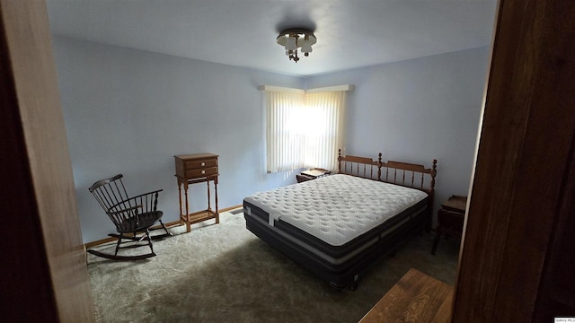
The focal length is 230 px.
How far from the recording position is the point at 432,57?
299 centimetres

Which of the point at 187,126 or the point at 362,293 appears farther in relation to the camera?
the point at 187,126

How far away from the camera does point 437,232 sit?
2637 millimetres

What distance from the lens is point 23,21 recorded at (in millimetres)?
266

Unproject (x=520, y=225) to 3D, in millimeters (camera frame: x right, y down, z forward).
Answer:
(459, 126, 455)

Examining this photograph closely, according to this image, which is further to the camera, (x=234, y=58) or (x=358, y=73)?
(x=358, y=73)

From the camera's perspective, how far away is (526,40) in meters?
0.42

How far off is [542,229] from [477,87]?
3003 mm

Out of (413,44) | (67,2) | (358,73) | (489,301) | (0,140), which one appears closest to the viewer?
(0,140)

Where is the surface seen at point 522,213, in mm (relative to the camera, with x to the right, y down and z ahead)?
(457, 101, 450)

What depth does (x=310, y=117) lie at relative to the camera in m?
4.64

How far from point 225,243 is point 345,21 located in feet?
8.89

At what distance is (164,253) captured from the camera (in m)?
2.65

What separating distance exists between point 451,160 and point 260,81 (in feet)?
10.2

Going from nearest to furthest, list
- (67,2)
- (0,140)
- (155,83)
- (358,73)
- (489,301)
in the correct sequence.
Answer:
(0,140)
(489,301)
(67,2)
(155,83)
(358,73)

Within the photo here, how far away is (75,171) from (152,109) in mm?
1089

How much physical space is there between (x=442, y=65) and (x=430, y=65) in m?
0.14

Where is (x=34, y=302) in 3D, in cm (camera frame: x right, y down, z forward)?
(-28, 15, 25)

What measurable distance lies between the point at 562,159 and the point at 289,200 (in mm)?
2463

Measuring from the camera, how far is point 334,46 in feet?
8.56

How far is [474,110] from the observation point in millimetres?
2721

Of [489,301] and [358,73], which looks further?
[358,73]

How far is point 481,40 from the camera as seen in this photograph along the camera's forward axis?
241 centimetres
